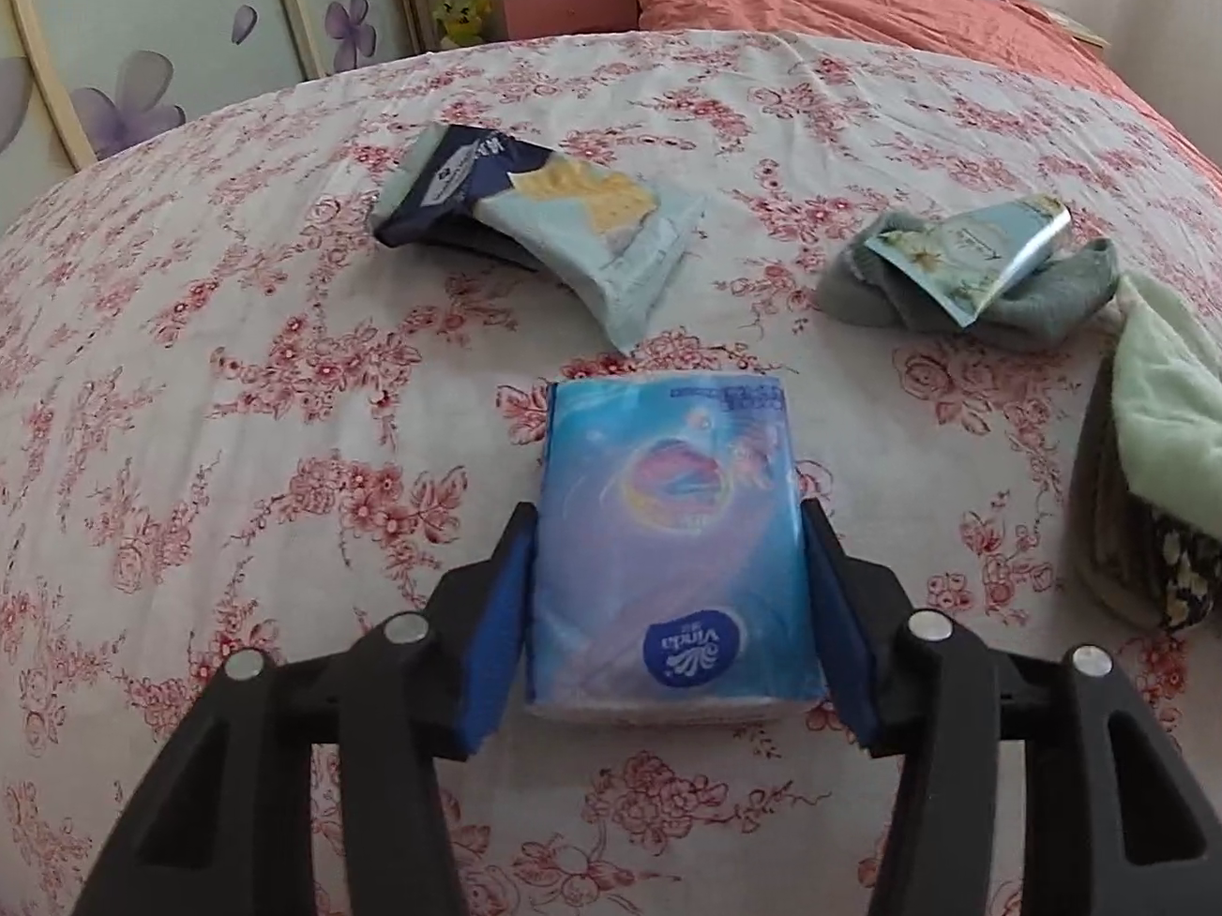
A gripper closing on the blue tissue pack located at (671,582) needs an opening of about 2.0 inches.
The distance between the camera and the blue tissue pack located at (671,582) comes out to 3.9 inches.
